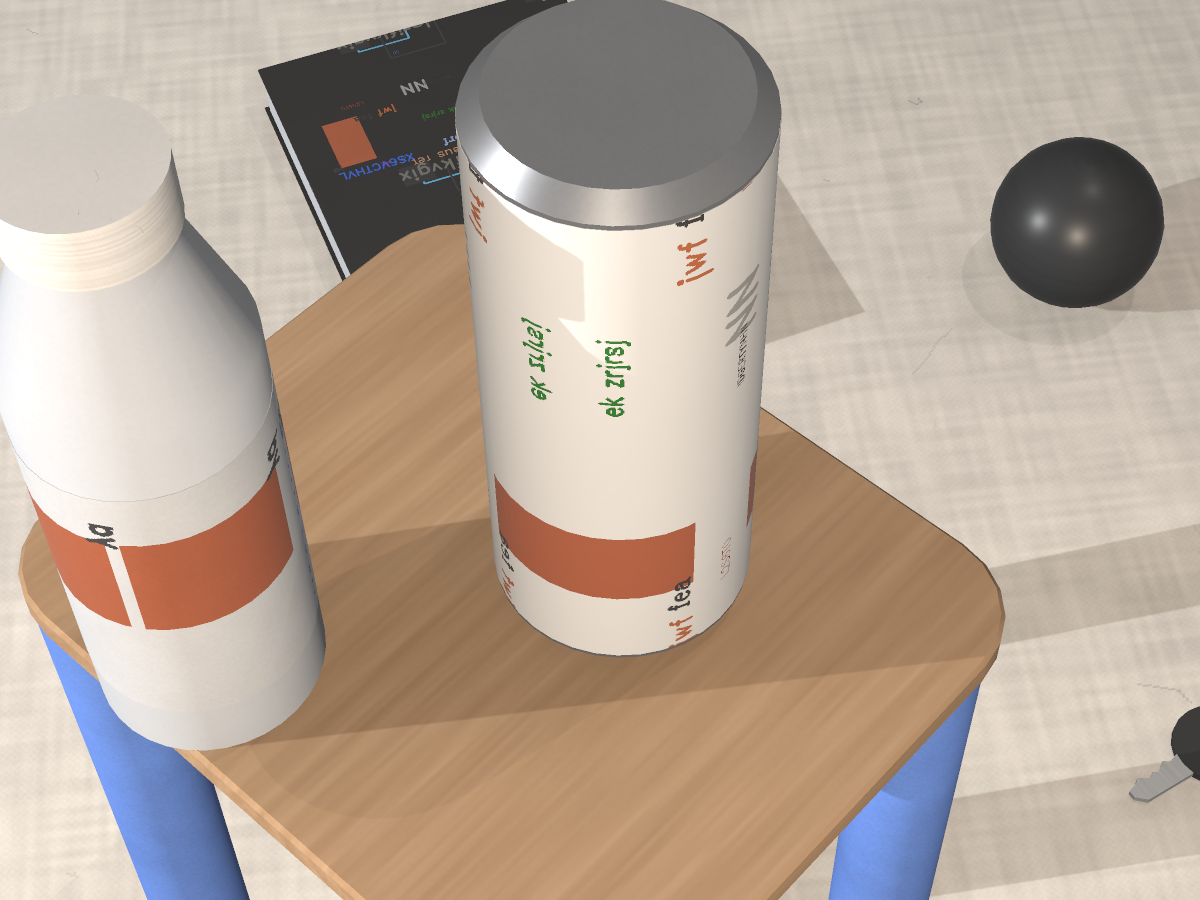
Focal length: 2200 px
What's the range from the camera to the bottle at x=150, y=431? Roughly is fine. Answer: That's 36 centimeters.
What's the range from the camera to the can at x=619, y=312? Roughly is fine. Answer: That's 36 centimeters.
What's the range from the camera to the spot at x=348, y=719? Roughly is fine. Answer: That's 44 centimeters.
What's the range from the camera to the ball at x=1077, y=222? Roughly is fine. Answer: That's 72 centimeters.
